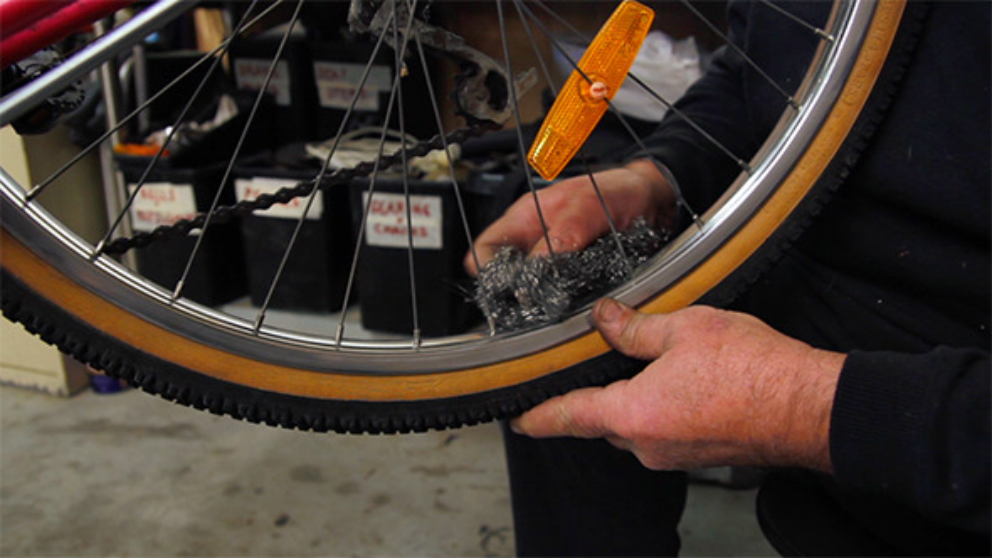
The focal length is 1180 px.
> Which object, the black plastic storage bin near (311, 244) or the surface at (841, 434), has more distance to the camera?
It's the black plastic storage bin near (311, 244).
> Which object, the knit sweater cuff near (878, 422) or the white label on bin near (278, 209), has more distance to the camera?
It's the white label on bin.
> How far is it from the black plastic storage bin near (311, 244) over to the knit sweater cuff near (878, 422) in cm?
That's roughly 92.9 cm.
